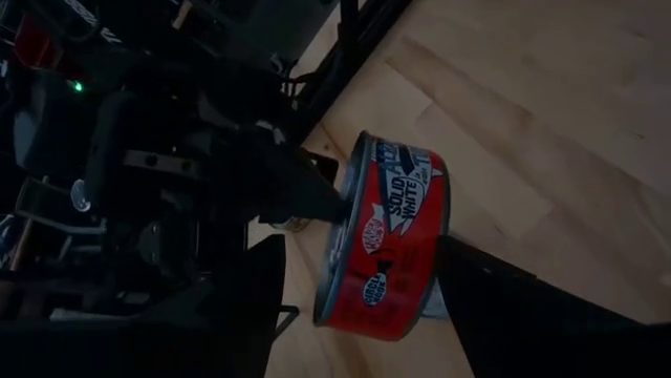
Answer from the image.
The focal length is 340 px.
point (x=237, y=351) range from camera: 2.6in
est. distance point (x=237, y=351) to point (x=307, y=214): 5.2in
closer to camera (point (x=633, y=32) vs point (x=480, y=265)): Point (x=480, y=265)
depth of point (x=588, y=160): 10.9in
